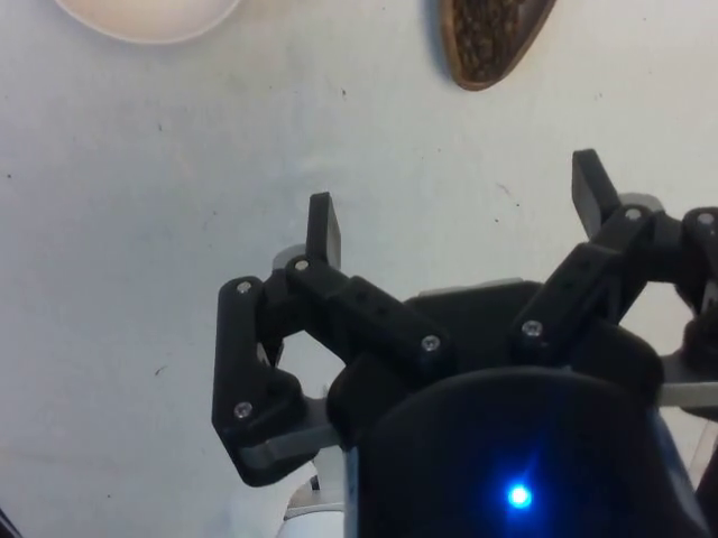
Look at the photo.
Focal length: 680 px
How far away does point [320, 141] sit from the point where this was shot? I need it in centimeters. -> 48.3 centimetres
Compare the depth of point [657, 151] and point [169, 326]. Which is farther? -> point [169, 326]
Let me know the depth of point [120, 68]. I need it in centimeters. -> 43.8 centimetres
How far is point [169, 326] from point [410, 156]? I need it in centimeters. -> 25.7 centimetres
From the camera, how far is point [410, 156]? I need it in centimeters. -> 49.6 centimetres
